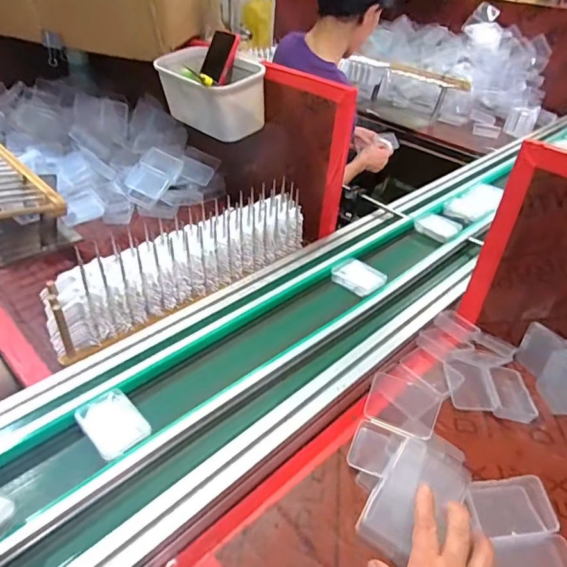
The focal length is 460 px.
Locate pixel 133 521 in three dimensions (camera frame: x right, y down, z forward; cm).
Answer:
(-15.3, 24.2, 46.6)

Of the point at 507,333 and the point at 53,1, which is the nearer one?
the point at 507,333

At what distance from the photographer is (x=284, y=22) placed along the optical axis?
1711 millimetres

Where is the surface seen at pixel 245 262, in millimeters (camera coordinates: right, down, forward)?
(-70, -38, 840)

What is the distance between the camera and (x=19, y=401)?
0.583m

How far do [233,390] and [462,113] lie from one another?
1.421 m

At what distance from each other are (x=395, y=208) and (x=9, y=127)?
0.987 m

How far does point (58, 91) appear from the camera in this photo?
45.57 inches

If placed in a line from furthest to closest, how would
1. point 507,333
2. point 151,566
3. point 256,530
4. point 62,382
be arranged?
point 507,333, point 62,382, point 256,530, point 151,566

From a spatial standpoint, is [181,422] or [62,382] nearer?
[181,422]

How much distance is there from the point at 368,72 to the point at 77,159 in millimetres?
1051

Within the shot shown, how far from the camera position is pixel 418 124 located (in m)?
1.559

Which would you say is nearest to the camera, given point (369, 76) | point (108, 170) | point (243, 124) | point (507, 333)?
point (507, 333)

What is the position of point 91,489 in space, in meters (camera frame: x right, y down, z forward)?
(-0.202, 0.217, 0.480)

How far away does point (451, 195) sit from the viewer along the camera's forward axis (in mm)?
1083

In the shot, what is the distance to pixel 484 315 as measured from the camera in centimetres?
76.4

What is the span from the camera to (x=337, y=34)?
1.100 meters

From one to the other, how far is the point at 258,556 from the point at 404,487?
0.184 metres

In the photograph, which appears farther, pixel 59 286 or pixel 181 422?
pixel 59 286

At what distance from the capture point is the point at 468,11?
175.6 cm

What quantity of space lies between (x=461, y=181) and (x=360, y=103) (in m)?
0.697

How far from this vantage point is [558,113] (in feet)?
5.495

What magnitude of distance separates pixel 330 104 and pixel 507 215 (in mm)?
357
